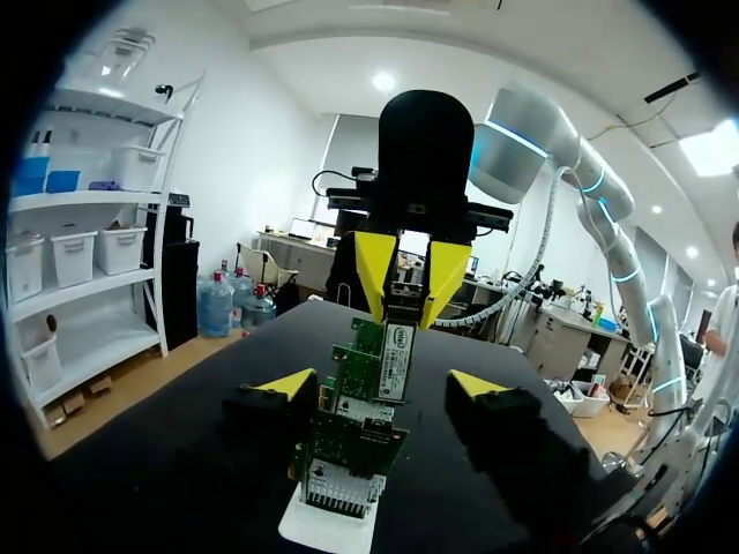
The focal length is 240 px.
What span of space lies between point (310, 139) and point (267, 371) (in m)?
3.371

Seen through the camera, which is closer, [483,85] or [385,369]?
[385,369]

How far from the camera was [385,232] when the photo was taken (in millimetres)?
151

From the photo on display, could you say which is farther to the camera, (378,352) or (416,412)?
(416,412)

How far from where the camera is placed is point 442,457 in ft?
0.802

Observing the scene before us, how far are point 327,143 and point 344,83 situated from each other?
1.048m

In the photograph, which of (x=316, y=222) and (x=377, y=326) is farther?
(x=316, y=222)

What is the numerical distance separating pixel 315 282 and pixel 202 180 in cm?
204.1

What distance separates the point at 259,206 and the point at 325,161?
1172 mm

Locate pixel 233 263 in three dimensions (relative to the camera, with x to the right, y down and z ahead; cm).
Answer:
(-153.6, -19.5, 220.5)

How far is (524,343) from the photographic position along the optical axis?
1.981m

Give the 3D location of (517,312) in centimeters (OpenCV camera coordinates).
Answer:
(143.3, 31.2, 224.5)

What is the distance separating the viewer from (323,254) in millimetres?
3155

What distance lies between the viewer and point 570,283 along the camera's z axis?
2630 mm

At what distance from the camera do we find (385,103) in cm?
230.9

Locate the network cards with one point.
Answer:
(372, 392)

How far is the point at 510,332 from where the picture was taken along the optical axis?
7.156 ft

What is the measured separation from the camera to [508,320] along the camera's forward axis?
2414 mm
